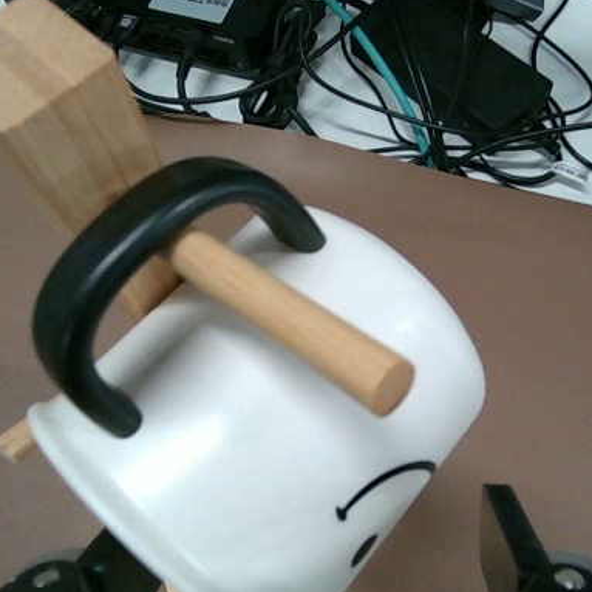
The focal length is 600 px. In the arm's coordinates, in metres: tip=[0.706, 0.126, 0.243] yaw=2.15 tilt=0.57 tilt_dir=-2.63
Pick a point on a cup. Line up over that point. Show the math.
Cup: at (252, 493)
Spot straight below the gripper: (325, 523)
Offset right in the picture ≈ -0.015 m
Offset up in the picture ≈ 0.001 m
Picture right, in the arm's axes = (cos(yaw), sin(yaw)) = (cos(2.15), sin(2.15)) = (-0.547, 0.837)
Picture up, in the arm's axes = (-sin(yaw), cos(yaw)) = (-0.837, -0.547)
Move = offset right · picture right + offset up · picture up = -0.015 · (-0.547, 0.837) + 0.001 · (-0.837, -0.547) = (0.007, -0.013) m
Target = tip + move = (0.706, 0.126) + (0.007, -0.013) = (0.713, 0.113) m
Length of the move = √(0.007² + (-0.013)²) = 0.015 m
Already lined up (within 0.02 m)? 0.015 < 0.02, so yes
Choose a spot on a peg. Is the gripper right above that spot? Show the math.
Peg: at (299, 326)
Spot straight below the gripper: (325, 523)
Offset right in the picture ≈ -0.003 m
Offset up in the picture ≈ 0.020 m
Picture right, in the arm's axes = (cos(yaw), sin(yaw)) = (cos(2.15), sin(2.15)) = (-0.547, 0.837)
Picture up, in the arm's axes = (-sin(yaw), cos(yaw)) = (-0.837, -0.547)
Move = offset right · picture right + offset up · picture up = -0.003 · (-0.547, 0.837) + 0.020 · (-0.837, -0.547) = (-0.015, -0.013) m
Target = tip + move = (0.706, 0.126) + (-0.015, -0.013) = (0.691, 0.113) m
Length of the move = √((-0.015)² + (-0.013)²) = 0.01985 m
Lined up (within 0.02 m)? 0.01985 < 0.02, so yes
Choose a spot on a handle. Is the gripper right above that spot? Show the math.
Handle: at (70, 306)
Spot straight below the gripper: (325, 523)
Offset right in the picture ≈ -0.045 m
Offset up in the picture ≈ 0.028 m
Picture right, in the arm's axes = (cos(yaw), sin(yaw)) = (cos(2.15), sin(2.15)) = (-0.547, 0.837)
Picture up, in the arm's axes = (-sin(yaw), cos(yaw)) = (-0.837, -0.547)
Move = offset right · picture right + offset up · picture up = -0.045 · (-0.547, 0.837) + 0.028 · (-0.837, -0.547) = (0.001, -0.053) m
Target = tip + move = (0.706, 0.126) + (0.001, -0.053) = (0.707, 0.073) m
Length of the move = √(0.001² + (-0.053)²) = 0.053 m
Lined up (within 0.02 m)? 0.053 ≥ 0.02, so no
